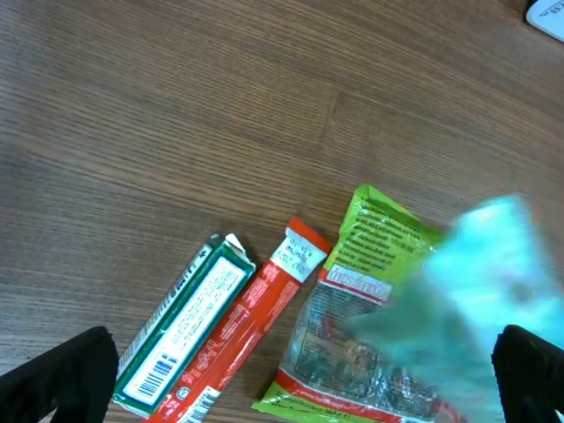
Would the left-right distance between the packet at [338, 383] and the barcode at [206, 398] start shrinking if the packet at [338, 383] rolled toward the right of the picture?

No

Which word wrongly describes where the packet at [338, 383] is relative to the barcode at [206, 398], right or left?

Left

